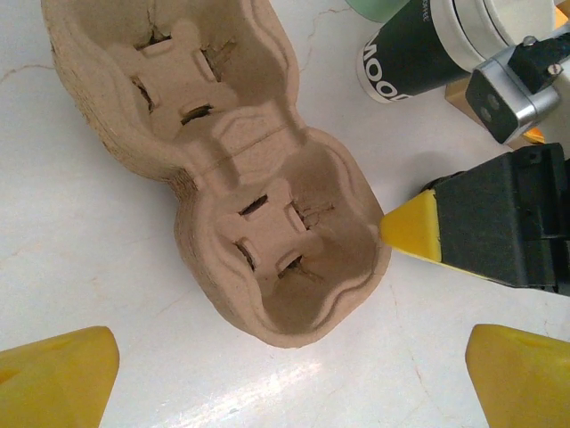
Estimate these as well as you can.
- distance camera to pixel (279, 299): 20.7 cm
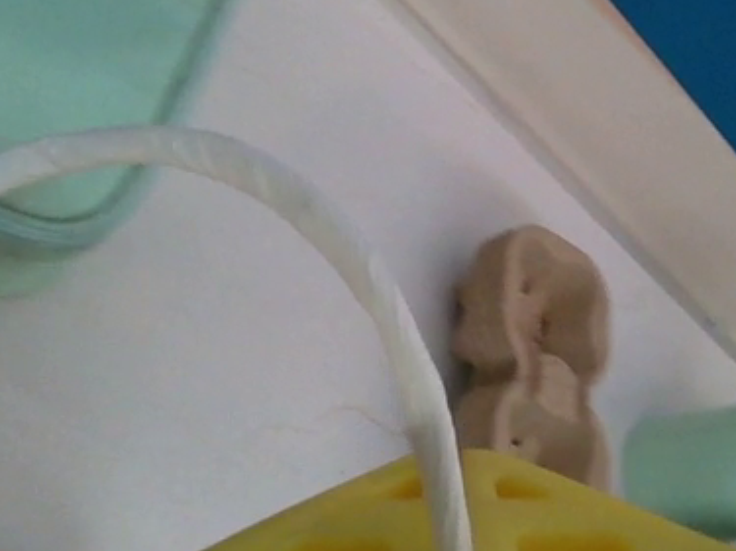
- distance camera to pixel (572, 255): 53.6 cm
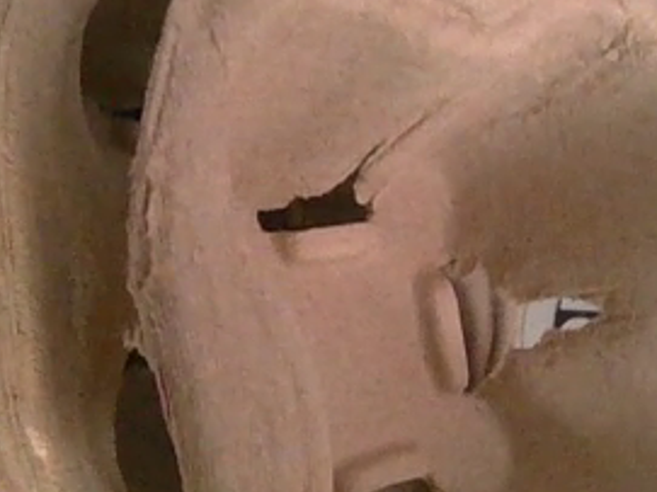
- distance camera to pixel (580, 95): 14.2 cm
